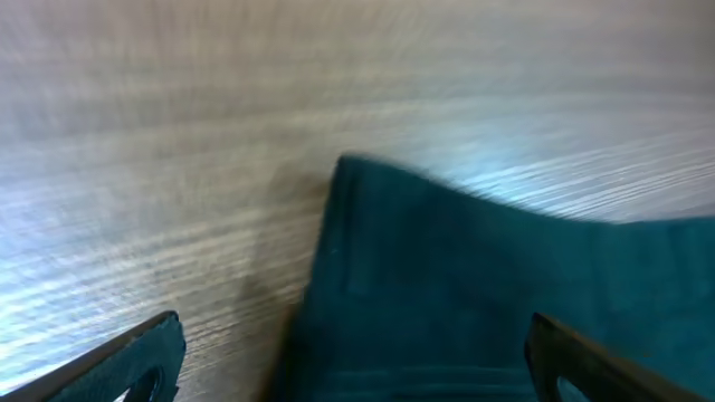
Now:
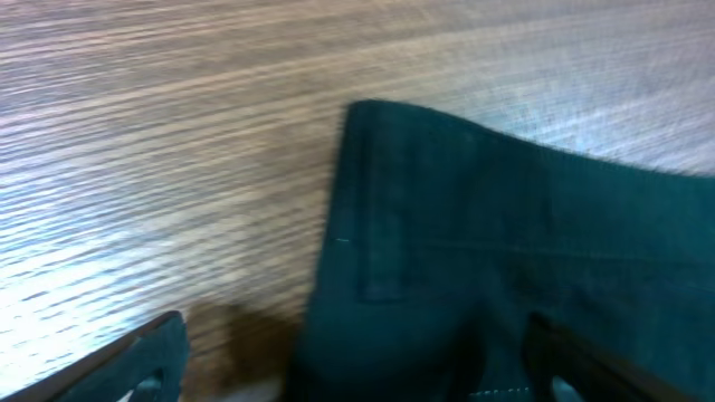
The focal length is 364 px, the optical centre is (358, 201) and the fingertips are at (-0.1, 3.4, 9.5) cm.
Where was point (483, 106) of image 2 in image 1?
[433, 159]
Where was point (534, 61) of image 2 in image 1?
[471, 127]
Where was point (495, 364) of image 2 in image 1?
[438, 346]
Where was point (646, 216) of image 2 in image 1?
[539, 247]
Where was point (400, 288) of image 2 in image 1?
[372, 290]
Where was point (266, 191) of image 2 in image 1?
[273, 211]
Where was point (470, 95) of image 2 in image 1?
[425, 150]
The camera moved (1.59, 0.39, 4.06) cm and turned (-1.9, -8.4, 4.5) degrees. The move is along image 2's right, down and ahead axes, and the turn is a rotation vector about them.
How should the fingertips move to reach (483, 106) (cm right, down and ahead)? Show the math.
Match in image 1: (433, 159)
Lens distortion: small
Without the rotation = (433, 159) rotated by (1.9, 8.4, -4.5) degrees = (487, 136)
Shift in y = 136 − 106 = 30 px
Pixels from centre = 136 − 201 = -65 px
Depth = (focal length × move down − pixels from centre × move ahead) ÷ shift = (364 × 0.39 − (-65) × 4.06) ÷ 30 = (141.96 − (-263.9)) ÷ 30 = 405.86 ÷ 30 = 13.5 cm
Right of the camera = (x − centre x) × depth ÷ focal length = (483 − 358) × 13.5 ÷ 364 = 4.6 cm
Down from the camera = (y − centre y) × depth ÷ focal length = (106 − 201) × 13.5 ÷ 364 = -3.5 cm
Offset = (right, down, depth) − fingertips = (4.6, -3.5, 13.5) − (-0.1, 3.4, 9.5) = (4.7, -6.9, 4.0) cm
Between the fingers? no
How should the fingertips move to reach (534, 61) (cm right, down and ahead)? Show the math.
Match in image 1: (471, 127)
Lens distortion: small
Without the rotation = (471, 127) rotated by (1.9, 8.4, -4.5) degrees = (527, 98)
Shift in y = 98 − 61 = 37 px
Pixels from centre = 98 − 201 = -103 px
Depth = (focal length × move down − pixels from centre × move ahead) ÷ shift = (364 × 0.39 − (-103) × 4.06) ÷ 37 = (141.96 − (-418.18)) ÷ 37 = 560.14 ÷ 37 = 15.1 cm
Right of the camera = (x − centre x) × depth ÷ focal length = (534 − 358) × 15.1 ÷ 364 = 7.3 cm
Down from the camera = (y − centre y) × depth ÷ focal length = (61 − 201) × 15.1 ÷ 364 = -5.8 cm
Offset = (right, down, depth) − fingertips = (7.3, -5.8, 15.1) − (-0.1, 3.4, 9.5) = (7.4, -9.2, 5.6) cm
Between the fingers? no
